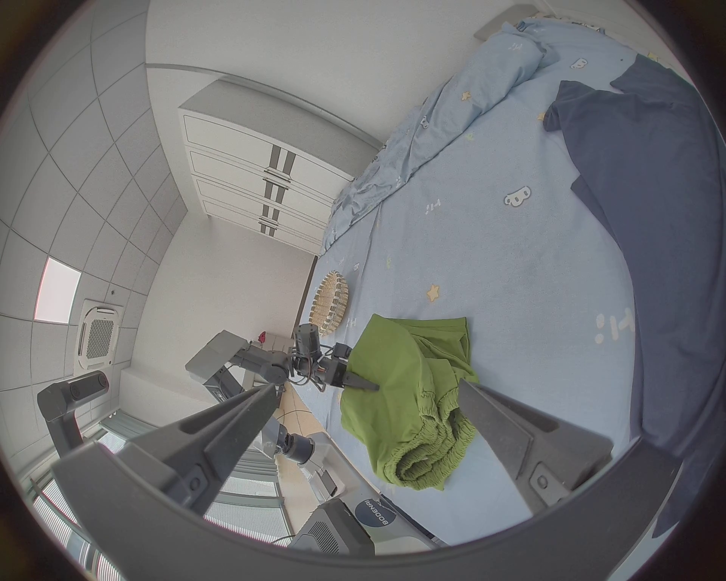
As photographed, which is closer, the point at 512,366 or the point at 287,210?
the point at 512,366

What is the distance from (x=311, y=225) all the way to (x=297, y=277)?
5.804 ft

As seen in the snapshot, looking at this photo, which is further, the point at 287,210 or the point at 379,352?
the point at 287,210

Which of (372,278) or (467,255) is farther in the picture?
(372,278)

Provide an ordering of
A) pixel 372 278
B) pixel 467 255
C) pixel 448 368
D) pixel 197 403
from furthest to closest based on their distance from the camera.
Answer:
pixel 197 403 > pixel 372 278 > pixel 467 255 > pixel 448 368

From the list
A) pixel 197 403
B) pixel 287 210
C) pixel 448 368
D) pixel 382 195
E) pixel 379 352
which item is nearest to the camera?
pixel 448 368

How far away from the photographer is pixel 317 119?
127.1 cm

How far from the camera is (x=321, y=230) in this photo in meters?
2.134

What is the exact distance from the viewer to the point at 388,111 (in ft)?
3.885

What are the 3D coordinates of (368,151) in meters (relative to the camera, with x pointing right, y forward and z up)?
(0.058, 1.463, 1.203)

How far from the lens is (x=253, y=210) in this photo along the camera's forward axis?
6.351 ft

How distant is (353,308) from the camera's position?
679mm

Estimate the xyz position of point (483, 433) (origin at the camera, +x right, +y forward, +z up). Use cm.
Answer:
(5.0, 6.1, -5.8)

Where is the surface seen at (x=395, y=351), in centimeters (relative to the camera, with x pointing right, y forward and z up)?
(6.2, 34.7, -11.0)

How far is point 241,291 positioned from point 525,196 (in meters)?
3.803

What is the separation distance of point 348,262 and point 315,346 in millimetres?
542

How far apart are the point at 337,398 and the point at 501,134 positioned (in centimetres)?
82.8

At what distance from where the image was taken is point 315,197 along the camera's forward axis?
5.323 feet

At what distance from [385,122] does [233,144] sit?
1.211 m

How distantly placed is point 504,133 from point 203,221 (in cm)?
436.6

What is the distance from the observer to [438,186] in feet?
1.541

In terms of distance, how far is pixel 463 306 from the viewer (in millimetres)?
309

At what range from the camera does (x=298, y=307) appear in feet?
11.853
